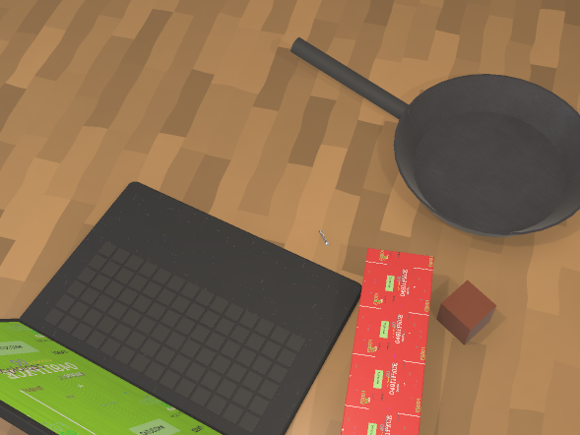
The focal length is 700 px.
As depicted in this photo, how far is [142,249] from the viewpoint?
31.71 inches

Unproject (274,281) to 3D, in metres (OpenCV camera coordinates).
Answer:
(-0.017, 0.072, 0.773)

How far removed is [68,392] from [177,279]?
19.5 centimetres

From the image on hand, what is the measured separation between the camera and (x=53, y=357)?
0.691 metres

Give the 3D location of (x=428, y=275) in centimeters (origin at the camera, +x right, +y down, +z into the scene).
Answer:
(14.1, 5.9, 70.2)

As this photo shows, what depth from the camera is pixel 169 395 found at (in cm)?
71.1

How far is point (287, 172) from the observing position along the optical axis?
0.867 metres

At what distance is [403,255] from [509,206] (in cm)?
18.4

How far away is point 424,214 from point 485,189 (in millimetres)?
82

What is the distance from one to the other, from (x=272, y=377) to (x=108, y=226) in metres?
0.271

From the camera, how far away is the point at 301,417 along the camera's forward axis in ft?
2.302

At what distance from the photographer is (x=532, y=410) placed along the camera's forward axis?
691 mm

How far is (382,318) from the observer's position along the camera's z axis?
68.0 centimetres

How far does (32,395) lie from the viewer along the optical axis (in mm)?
580

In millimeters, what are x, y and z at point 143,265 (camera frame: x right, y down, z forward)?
(-166, 54, 794)

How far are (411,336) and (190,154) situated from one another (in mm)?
384

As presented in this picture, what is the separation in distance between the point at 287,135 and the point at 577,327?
41.9 cm

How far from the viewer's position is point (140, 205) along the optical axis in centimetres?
83.9
